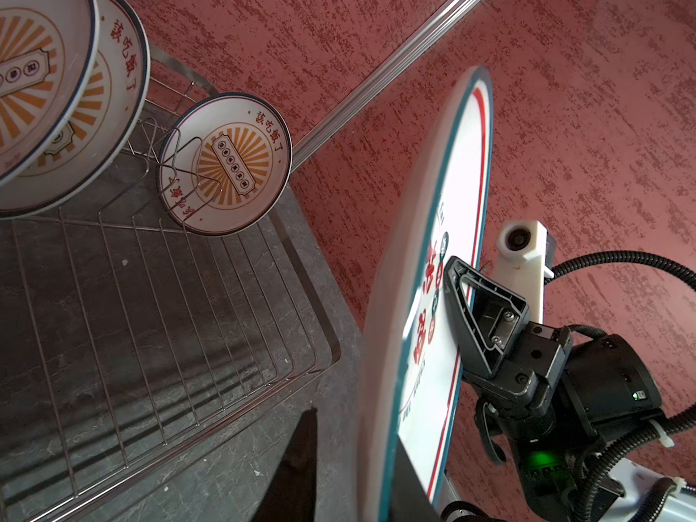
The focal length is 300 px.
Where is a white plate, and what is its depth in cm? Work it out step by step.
Location: (77, 157)
Edge pixels: (18, 216), (138, 18)
Apparent span = √((138 - 18)² + (216 - 18)²) = 232 px
True span ≈ 15.1 cm
Depth = focal length · true span / apparent span = 300 · 15.1 / 232 = 19.5 cm
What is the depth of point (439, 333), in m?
0.18
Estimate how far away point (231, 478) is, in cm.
29.1
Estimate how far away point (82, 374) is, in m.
0.24
